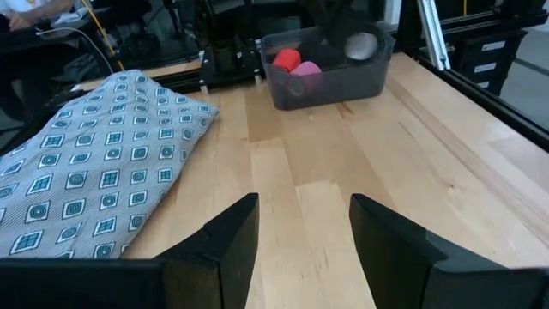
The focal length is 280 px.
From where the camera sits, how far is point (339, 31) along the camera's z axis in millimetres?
342

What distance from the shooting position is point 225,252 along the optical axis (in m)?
0.062

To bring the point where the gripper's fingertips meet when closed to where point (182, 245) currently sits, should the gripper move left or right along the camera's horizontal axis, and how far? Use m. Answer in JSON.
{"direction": "left", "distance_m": 0.032}

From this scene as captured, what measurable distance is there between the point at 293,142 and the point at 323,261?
18.6 centimetres

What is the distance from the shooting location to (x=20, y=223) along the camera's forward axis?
10.14 inches

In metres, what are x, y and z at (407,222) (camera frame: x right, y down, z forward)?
(0.038, 0.019, 0.081)

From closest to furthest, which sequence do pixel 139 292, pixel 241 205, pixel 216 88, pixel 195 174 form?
pixel 139 292
pixel 241 205
pixel 195 174
pixel 216 88

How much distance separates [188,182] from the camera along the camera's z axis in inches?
14.05

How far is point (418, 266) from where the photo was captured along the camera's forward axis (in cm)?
6.3

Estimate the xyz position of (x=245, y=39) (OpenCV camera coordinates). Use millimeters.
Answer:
(-61, -230, 539)

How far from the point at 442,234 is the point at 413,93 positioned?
284 mm

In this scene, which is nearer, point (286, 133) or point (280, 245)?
point (280, 245)

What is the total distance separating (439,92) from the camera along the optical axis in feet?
1.502

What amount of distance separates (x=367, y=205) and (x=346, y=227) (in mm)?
196

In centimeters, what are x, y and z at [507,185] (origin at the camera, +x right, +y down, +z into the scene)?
(24.7, 3.0, 29.5)

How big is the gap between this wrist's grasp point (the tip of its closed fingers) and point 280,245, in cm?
17.4

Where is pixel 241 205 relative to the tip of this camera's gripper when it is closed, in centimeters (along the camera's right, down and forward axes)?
(-2.2, -0.3, -1.8)

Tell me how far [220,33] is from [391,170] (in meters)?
0.373

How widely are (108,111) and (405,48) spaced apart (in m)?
0.573

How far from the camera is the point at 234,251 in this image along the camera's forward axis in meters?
0.068

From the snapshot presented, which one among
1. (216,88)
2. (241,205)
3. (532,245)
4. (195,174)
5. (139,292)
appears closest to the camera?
(139,292)

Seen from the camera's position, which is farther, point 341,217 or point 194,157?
point 194,157

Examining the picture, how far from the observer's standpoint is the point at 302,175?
0.342 meters

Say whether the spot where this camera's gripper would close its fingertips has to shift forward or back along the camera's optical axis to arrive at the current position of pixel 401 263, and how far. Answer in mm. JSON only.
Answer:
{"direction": "back", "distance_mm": 39}

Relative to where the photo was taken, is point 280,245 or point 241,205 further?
point 280,245

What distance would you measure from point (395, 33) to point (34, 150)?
638 millimetres

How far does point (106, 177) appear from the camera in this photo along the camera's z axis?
0.306 m
